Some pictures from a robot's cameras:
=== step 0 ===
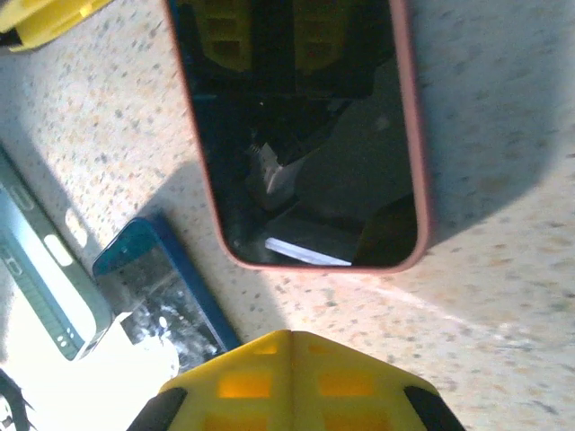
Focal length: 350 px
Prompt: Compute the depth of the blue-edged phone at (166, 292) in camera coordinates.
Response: 6.0 inches

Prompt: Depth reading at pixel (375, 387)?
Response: 2.6 inches

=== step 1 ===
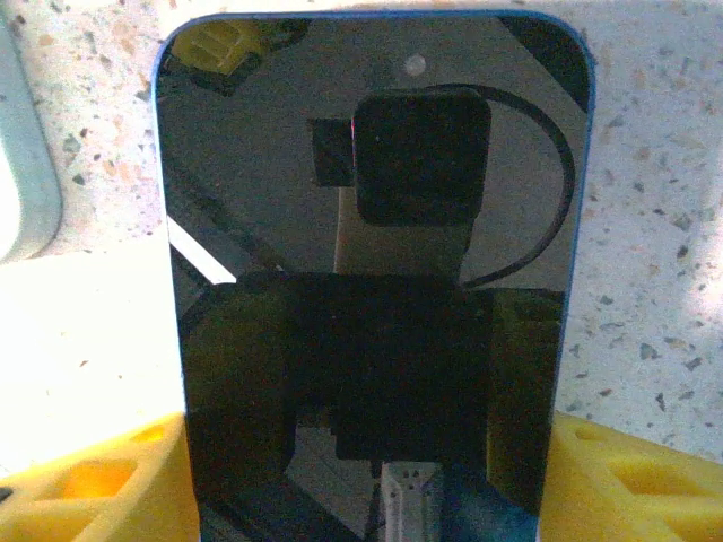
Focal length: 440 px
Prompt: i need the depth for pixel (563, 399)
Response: 3.6 inches

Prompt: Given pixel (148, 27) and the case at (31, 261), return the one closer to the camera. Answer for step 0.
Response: Pixel (148, 27)

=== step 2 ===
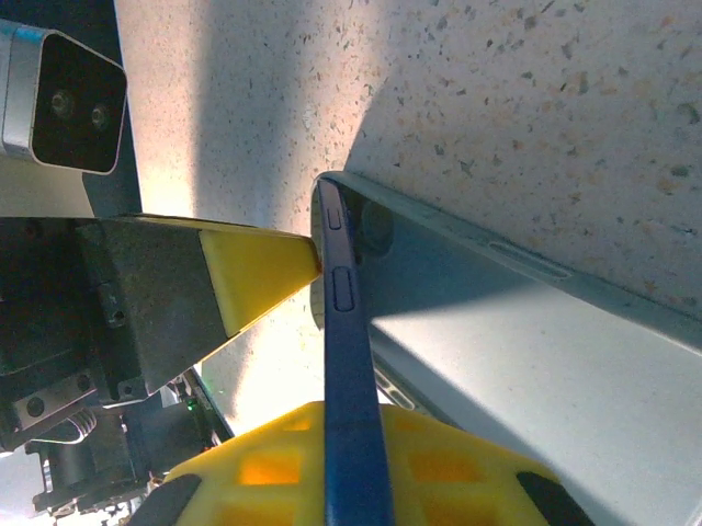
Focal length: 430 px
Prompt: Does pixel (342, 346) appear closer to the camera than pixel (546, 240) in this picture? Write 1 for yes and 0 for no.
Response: 1

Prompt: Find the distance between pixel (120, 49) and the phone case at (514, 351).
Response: 24.0 inches

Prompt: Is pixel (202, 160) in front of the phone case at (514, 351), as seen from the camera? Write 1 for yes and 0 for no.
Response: 0

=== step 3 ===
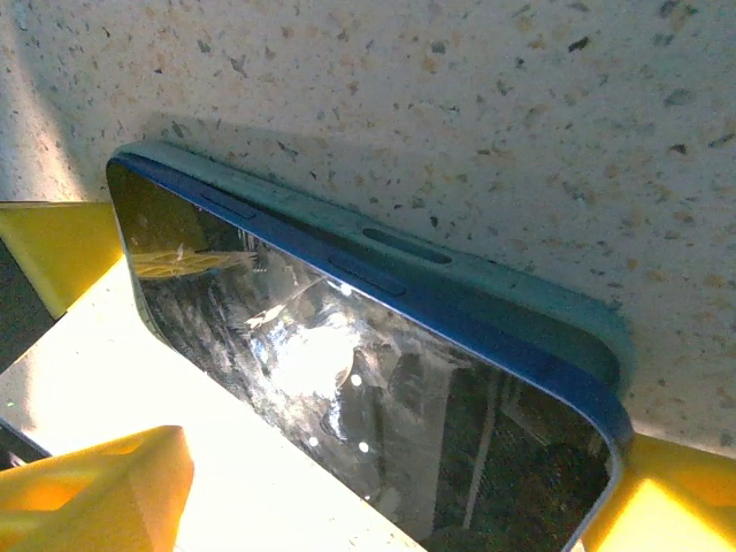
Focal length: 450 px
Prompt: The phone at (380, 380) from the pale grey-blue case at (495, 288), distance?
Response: 1.2 inches

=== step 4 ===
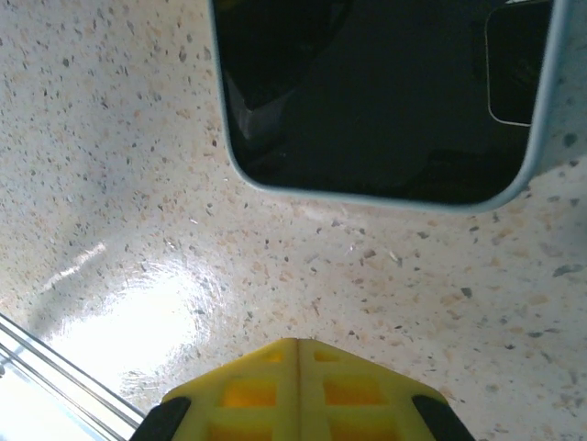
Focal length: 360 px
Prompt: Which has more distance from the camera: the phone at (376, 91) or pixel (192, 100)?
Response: Pixel (192, 100)

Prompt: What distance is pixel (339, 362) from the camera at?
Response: 3.0 inches

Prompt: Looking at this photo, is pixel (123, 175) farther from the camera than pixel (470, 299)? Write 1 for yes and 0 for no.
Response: 1

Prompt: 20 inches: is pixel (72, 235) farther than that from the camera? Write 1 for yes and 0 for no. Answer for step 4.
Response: 0

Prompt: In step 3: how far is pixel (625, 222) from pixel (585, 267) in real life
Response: 0.4 inches

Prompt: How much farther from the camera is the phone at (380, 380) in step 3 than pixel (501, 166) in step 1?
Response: 0.9 inches

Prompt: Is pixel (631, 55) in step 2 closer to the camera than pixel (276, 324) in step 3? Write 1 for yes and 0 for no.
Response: 1

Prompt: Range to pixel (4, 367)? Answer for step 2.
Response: 4.6 inches

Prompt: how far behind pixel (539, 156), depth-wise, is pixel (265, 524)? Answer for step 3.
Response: 4.7 inches

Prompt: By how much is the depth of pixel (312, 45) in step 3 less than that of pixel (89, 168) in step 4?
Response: 2.1 inches

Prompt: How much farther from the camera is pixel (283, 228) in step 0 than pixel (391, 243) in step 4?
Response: 0.9 inches

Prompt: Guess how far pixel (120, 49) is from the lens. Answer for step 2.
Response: 20.9 inches

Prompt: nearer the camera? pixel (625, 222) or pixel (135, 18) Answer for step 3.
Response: Pixel (625, 222)

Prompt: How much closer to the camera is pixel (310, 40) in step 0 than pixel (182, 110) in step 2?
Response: 10.0 inches

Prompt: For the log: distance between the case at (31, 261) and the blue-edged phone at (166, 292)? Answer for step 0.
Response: 6.1 inches

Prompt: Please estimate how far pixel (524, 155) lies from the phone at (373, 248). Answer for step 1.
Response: 1.1 inches

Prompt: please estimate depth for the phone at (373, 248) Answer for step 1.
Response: 2.9 inches

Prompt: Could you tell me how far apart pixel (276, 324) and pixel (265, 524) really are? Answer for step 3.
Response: 5.6 inches

